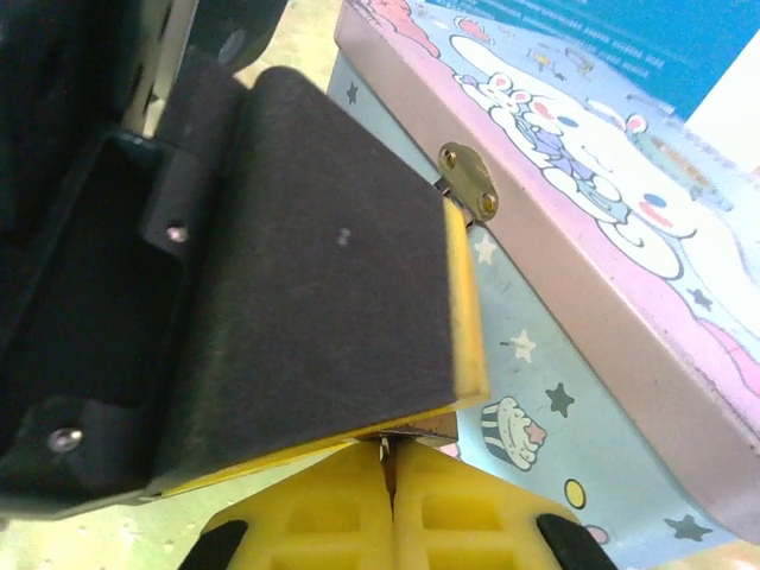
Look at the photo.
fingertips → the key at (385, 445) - 0.8 cm.
